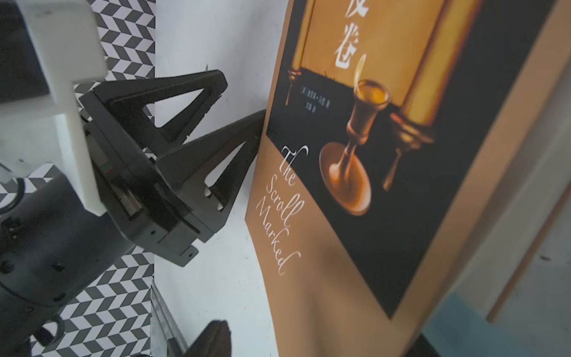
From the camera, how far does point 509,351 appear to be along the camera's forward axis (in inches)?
3.49

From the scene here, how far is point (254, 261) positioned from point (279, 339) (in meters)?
0.061

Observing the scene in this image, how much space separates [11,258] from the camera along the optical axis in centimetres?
13.3

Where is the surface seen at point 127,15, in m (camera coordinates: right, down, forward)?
(-0.312, -0.300, 0.529)

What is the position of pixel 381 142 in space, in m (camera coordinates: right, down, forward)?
(0.030, -0.011, 0.089)

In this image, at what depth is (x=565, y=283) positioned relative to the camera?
78mm

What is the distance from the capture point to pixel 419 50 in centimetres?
7.7

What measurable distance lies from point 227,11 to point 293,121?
0.525 ft

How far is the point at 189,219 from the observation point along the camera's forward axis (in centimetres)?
15.6

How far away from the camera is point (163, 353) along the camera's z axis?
8.8 centimetres

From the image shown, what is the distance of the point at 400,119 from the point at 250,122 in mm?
109

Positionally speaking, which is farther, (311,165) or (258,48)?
(258,48)

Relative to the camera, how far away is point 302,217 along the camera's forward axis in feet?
0.440

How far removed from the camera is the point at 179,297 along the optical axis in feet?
1.287

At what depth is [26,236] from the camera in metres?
0.135

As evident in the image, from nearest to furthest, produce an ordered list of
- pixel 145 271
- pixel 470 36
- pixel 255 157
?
pixel 470 36 → pixel 255 157 → pixel 145 271

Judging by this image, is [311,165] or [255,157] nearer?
[311,165]

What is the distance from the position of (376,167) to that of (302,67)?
0.230 feet

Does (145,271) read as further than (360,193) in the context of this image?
Yes

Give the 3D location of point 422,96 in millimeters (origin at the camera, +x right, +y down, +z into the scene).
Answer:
(36, -20, 75)

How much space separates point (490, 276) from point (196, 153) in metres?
0.132

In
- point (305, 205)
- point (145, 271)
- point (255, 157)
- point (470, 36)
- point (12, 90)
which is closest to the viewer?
point (470, 36)

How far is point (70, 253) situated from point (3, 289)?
0.030 meters
